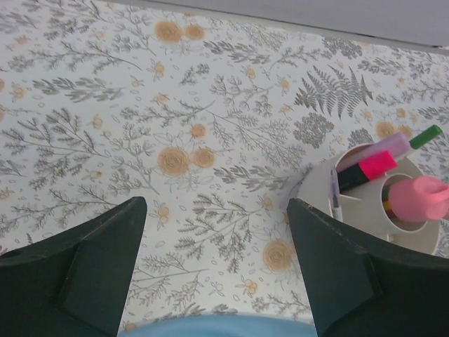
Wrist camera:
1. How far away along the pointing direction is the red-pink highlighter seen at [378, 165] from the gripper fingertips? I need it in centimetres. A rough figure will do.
11 cm
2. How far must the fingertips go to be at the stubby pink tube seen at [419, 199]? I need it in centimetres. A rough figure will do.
22 cm
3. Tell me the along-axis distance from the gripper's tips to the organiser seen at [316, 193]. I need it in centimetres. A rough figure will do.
10 cm
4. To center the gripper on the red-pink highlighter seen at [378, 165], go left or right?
Right
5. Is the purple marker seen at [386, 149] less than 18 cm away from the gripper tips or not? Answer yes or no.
No
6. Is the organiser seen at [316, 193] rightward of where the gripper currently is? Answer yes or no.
Yes
